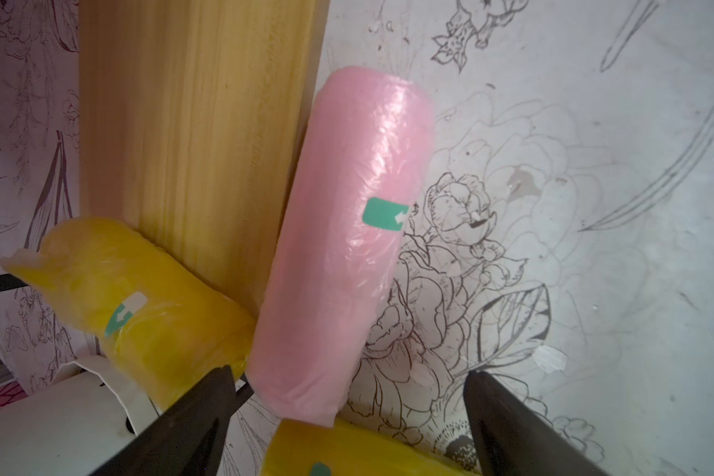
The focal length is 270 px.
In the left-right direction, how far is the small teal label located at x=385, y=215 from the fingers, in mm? 13 millimetres right
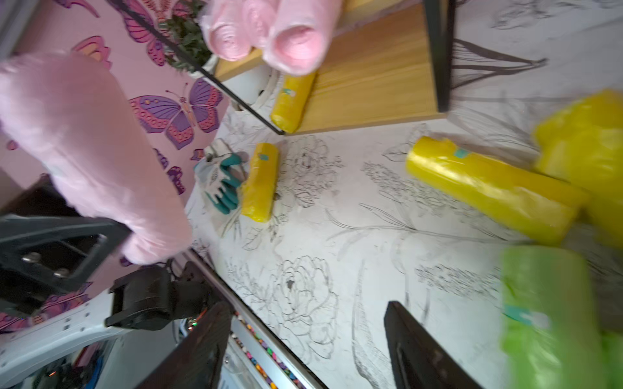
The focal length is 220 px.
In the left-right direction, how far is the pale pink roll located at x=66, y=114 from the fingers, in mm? 124 millimetres left
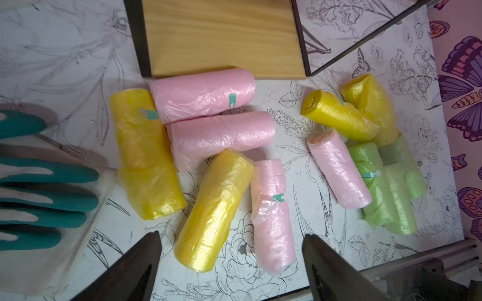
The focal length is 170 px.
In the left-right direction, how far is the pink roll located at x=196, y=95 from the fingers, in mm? 46 millimetres left
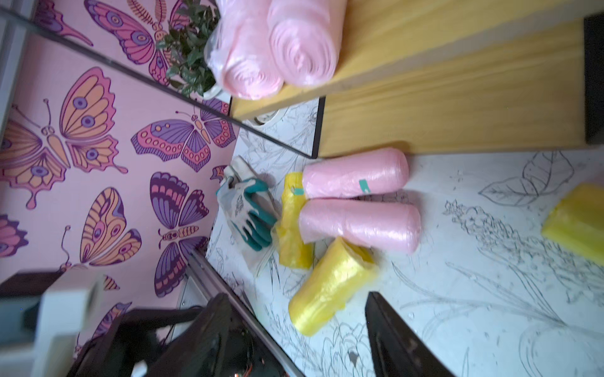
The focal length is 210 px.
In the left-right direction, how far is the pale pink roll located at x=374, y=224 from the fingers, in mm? 87 millimetres right
